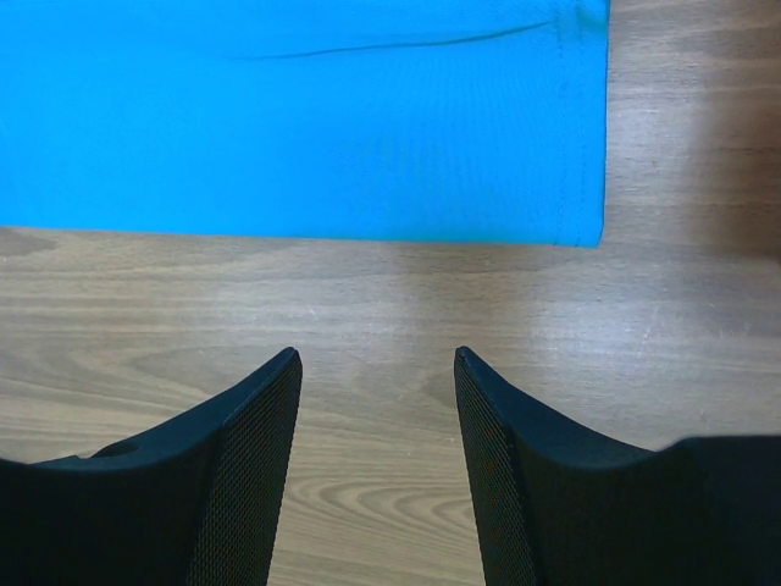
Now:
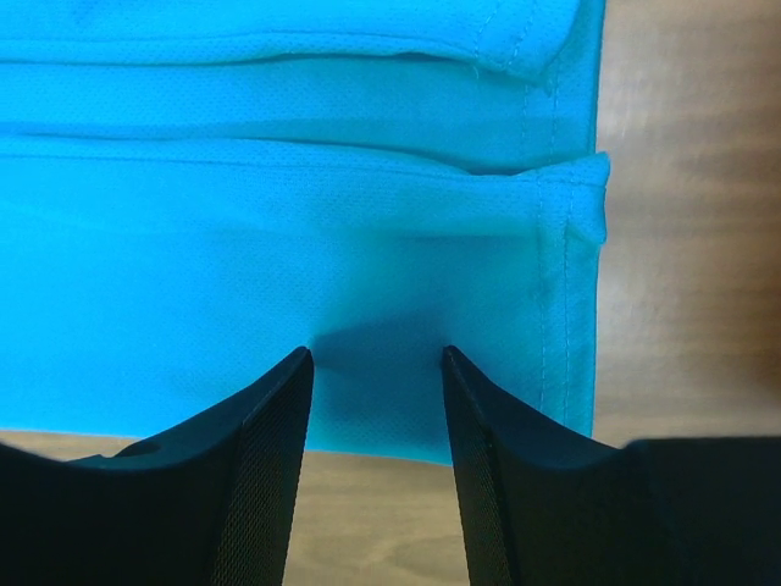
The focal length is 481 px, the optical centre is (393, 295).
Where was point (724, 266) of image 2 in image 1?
[710, 128]
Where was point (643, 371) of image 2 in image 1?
[643, 219]
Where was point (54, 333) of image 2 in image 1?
[188, 173]
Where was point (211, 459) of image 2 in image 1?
on the gripper
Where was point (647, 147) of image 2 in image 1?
[650, 28]
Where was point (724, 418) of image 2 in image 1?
[710, 264]
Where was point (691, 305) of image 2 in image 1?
[683, 162]
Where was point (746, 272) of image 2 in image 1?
[728, 134]
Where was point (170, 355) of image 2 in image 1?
[272, 193]
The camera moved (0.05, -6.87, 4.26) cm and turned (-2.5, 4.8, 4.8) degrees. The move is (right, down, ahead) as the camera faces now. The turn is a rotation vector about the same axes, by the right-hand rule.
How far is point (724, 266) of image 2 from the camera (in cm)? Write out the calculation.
Match in image 1: (710, 128)
Lens distortion: small
Corrected for the turn = (710, 128) rotated by (2.5, -4.8, -4.8) degrees = (645, 89)
Disparity in y = 89 - 266 = -177 px
Pixels from centre = 89 - 295 = -206 px
Depth = (focal length · move down - pixels from centre · move ahead) / disparity = (481 · (-6.87) - (-206) · 4.26) / (-177) = (-3304.47 - (-877.56)) / (-177) = -2426.91 / (-177) = 13.7 cm
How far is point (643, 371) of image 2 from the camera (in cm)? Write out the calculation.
Match in image 1: (643, 219)
Lens distortion: small
Corrected for the turn = (643, 219) rotated by (2.5, -4.8, -4.8) degrees = (588, 182)
Disparity in y = 182 - 371 = -189 px
Pixels from centre = 182 - 295 = -113 px
Depth = (focal length · move down - pixels from centre · move ahead) / disparity = (481 · (-6.87) - (-113) · 4.26) / (-189) = (-3304.47 - (-481.38)) / (-189) = -2823.09 / (-189) = 14.9 cm
